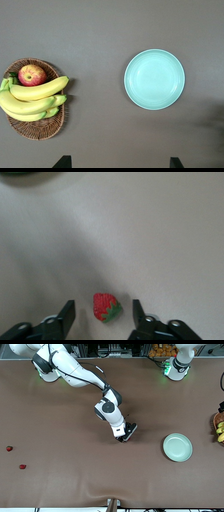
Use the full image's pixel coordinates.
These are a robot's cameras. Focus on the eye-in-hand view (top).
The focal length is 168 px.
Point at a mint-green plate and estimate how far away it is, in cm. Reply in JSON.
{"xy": [154, 79], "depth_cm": 57.1}
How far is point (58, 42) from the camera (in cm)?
55.5
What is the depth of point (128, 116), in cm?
59.8
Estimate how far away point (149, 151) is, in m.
0.620
